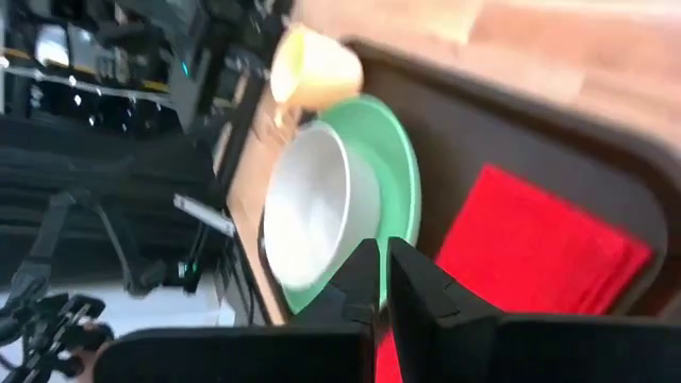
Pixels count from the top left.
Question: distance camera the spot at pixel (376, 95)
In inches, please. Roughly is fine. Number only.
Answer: 16

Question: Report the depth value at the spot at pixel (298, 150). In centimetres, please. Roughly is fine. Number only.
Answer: 39

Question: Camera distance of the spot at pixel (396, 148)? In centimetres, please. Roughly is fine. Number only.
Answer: 33

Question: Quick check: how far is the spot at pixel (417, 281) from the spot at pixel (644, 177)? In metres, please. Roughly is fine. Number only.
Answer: 0.19

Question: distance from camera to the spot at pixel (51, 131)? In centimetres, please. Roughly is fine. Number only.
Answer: 237

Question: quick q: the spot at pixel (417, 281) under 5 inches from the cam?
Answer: yes

